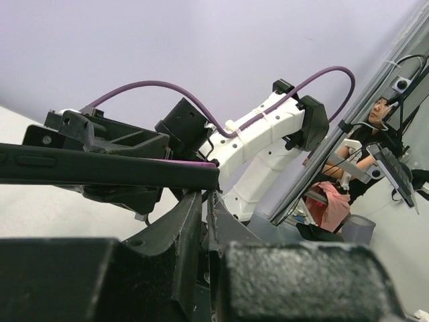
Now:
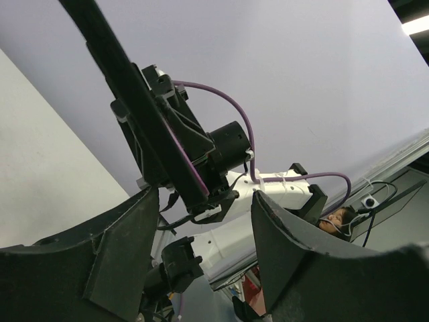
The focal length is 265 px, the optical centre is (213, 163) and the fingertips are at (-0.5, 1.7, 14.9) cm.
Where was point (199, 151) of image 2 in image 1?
[160, 150]
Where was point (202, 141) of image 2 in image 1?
[156, 143]
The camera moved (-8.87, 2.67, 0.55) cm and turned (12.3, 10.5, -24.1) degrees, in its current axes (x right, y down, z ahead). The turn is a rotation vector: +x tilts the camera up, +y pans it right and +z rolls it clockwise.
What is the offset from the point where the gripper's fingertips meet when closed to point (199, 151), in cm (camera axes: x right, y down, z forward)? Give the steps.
In image 1: (160, 150)
Lens distortion: small
Without the rotation = (160, 150) rotated by (-12.3, -10.5, 24.1) degrees = (107, 174)
Disparity in x = 107 - 199 = -92 px
Pixels from centre = 107 - 213 = -106 px
Depth = (focal length * move right - pixels from centre * move ahead) / disparity = (265 * (-8.87) - (-106) * 0.55) / (-92) = (-2350.55 - (-58.3)) / (-92) = -2292.25 / (-92) = 24.9 cm
Right of the camera = (x - centre x) * depth / focal length = (199 - 213) * 24.9 / 265 = -1.3 cm
Down from the camera = (y - centre y) * depth / focal length = (151 - 163) * 24.9 / 265 = -1.1 cm
From the fingertips = (right, down, depth) - fingertips = (-1.3, -1.1, 24.9) - (-0.5, 1.7, 14.9) = (-0.8, -2.8, 10.0) cm
Between the fingers? no
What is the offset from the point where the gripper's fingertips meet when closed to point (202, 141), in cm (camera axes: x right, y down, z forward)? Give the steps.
In image 1: (156, 143)
Lens distortion: small
Without the rotation = (156, 143) rotated by (-12.3, -10.5, 24.1) degrees = (106, 166)
Disparity in x = 106 - 202 = -96 px
Pixels from centre = 106 - 213 = -107 px
Depth = (focal length * move right - pixels from centre * move ahead) / disparity = (265 * (-8.87) - (-107) * 0.55) / (-96) = (-2350.55 - (-58.85)) / (-96) = -2291.7 / (-96) = 23.9 cm
Right of the camera = (x - centre x) * depth / focal length = (202 - 213) * 23.9 / 265 = -1.0 cm
Down from the camera = (y - centre y) * depth / focal length = (141 - 163) * 23.9 / 265 = -2.0 cm
From the fingertips = (right, down, depth) - fingertips = (-1.0, -2.0, 23.9) - (-0.5, 1.7, 14.9) = (-0.5, -3.7, 9.0) cm
Between the fingers? no
